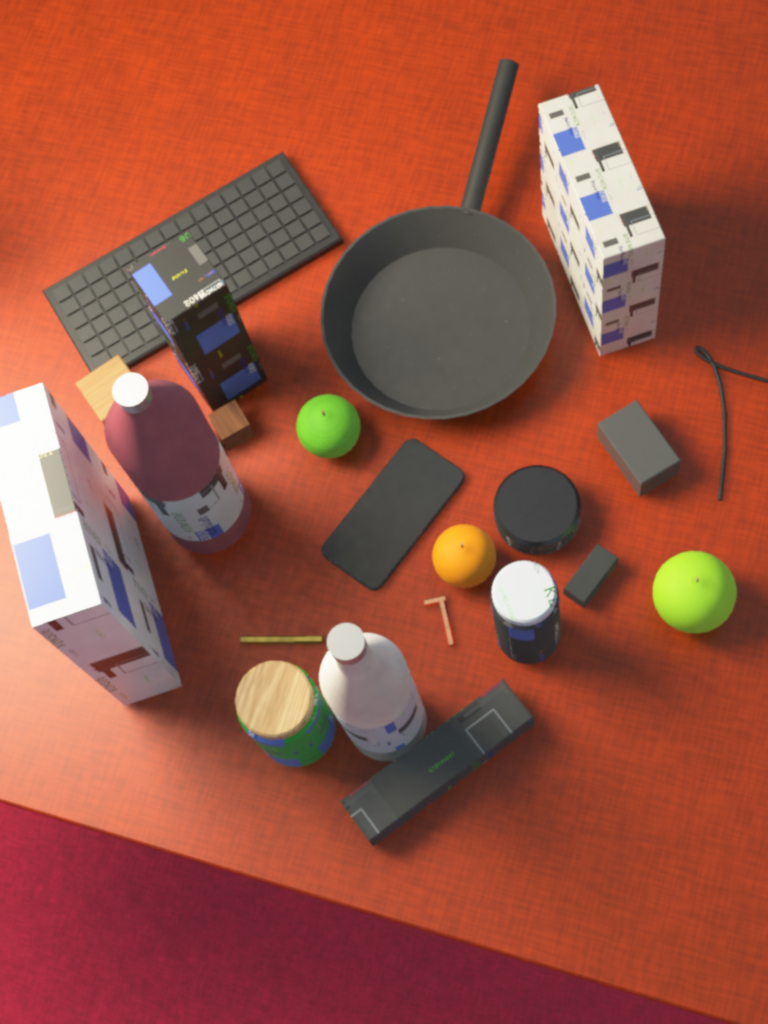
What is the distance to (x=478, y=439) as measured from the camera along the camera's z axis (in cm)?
165.0

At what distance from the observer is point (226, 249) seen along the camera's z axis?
173.5 cm

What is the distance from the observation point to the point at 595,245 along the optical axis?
58.44 inches

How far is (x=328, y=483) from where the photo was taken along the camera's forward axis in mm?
1652

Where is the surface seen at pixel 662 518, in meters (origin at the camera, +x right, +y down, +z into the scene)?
(0.273, 0.006, 1.601)

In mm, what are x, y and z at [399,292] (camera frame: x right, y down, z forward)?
(16, -230, 1710)

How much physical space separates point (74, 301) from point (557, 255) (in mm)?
514

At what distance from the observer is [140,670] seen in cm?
151.3

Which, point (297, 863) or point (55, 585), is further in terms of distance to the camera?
point (297, 863)

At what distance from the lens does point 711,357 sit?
5.404 ft

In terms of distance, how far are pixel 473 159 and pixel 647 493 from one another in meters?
0.398

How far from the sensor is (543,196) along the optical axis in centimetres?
168.0

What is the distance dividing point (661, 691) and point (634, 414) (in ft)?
0.891

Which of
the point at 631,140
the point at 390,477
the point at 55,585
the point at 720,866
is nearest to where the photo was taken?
the point at 55,585

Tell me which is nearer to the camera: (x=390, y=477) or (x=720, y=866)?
(x=720, y=866)

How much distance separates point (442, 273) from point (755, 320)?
326mm

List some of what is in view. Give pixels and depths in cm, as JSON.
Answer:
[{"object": "box", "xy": [199, 321], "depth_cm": 152.0}, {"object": "block", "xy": [590, 576], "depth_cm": 156.6}]

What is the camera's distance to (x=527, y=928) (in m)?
1.486
